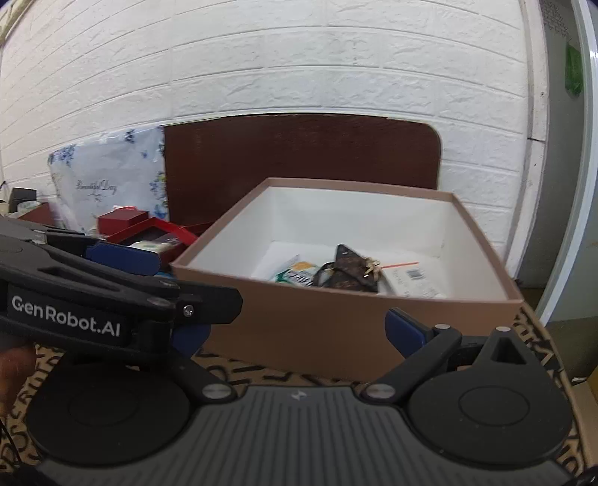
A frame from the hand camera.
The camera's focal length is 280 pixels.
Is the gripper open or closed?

It is open.

How far from the white floral bag at pixel (x=108, y=183) is the spot at pixel (x=231, y=21), in inches? Format: JSON

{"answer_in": 17}

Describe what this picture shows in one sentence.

A black gripper faces a large open box with a white interior holding a few small items, set on a patterned cloth in front of a white brick-textured wall.

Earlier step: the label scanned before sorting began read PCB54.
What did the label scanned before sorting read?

PCB54

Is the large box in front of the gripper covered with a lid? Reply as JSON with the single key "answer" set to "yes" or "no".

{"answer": "no"}

how much further is the white floral bag at pixel (x=108, y=183) than the spot at pixel (x=231, y=21) from the cam
Report lengths in inches. Format: JSON

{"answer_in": 6}

